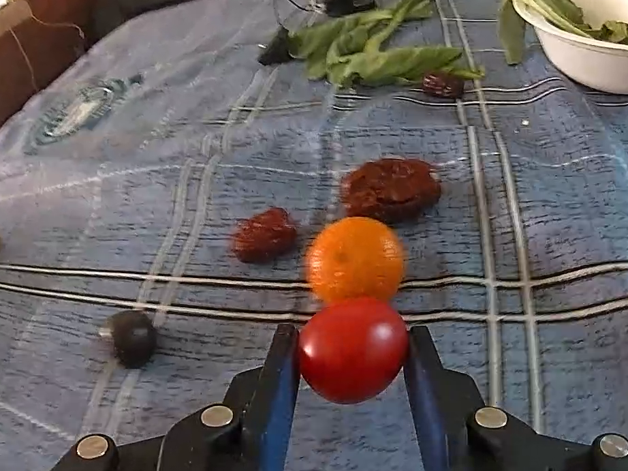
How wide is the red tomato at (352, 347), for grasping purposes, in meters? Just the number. 0.029
